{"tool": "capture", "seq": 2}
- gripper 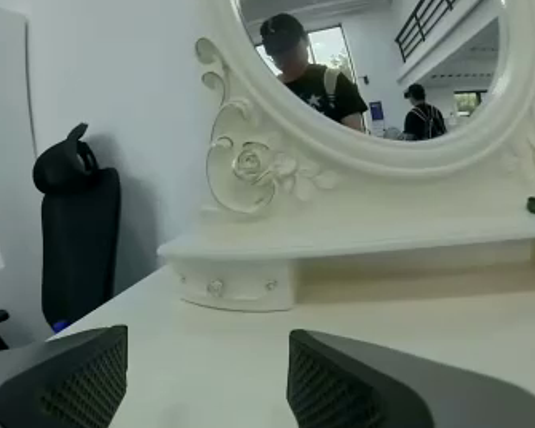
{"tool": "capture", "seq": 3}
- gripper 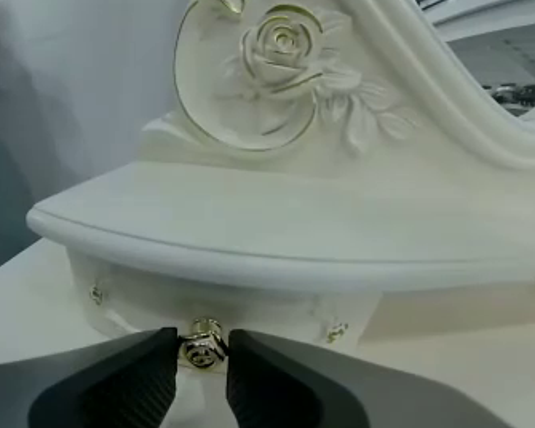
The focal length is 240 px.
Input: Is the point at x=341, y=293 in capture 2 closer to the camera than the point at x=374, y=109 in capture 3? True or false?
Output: false
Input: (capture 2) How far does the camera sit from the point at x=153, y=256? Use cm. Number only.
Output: 57.8
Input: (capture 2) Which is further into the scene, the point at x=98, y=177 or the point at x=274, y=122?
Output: point at x=98, y=177
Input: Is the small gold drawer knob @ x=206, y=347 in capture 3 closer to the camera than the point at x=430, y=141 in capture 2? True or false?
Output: true
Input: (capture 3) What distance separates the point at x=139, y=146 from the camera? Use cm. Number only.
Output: 18.0
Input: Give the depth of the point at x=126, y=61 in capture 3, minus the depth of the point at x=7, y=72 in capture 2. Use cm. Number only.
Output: -33.3
